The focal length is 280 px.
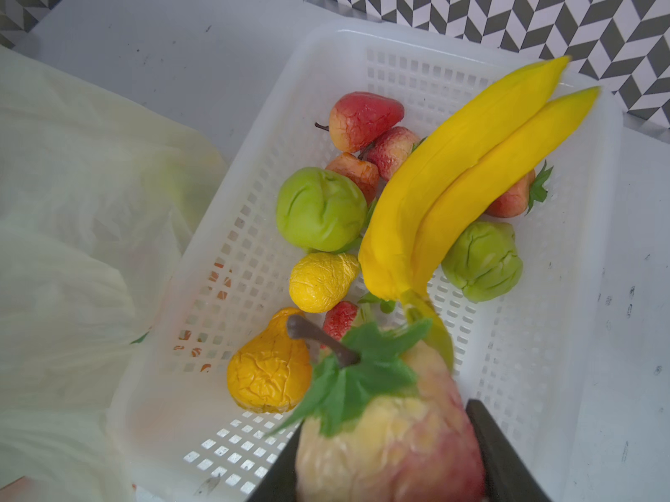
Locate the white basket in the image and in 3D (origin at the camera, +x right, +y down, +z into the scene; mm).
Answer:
(567, 347), at (140, 55, 146)

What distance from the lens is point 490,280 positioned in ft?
0.66

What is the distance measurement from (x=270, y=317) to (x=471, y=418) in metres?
0.23

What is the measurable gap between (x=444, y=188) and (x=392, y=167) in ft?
0.27

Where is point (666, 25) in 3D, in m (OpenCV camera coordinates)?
(0.306, -0.200, 0.217)

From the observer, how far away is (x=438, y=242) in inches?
7.93

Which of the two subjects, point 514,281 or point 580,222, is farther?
point 514,281

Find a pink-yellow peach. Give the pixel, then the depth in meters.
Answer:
[388,434], 0.060 meters

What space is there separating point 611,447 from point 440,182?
26.4 centimetres

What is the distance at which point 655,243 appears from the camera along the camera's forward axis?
238 mm

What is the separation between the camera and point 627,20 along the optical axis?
0.23 m

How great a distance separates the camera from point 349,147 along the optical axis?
275mm

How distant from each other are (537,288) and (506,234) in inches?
1.74

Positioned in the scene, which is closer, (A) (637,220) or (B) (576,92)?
(B) (576,92)

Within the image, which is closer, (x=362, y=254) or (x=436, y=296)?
(x=362, y=254)

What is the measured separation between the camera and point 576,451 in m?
0.20

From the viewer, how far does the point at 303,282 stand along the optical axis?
0.24m

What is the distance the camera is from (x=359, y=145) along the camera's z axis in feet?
0.90

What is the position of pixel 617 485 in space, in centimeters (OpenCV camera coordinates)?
(23.7, 18.7, 19.0)
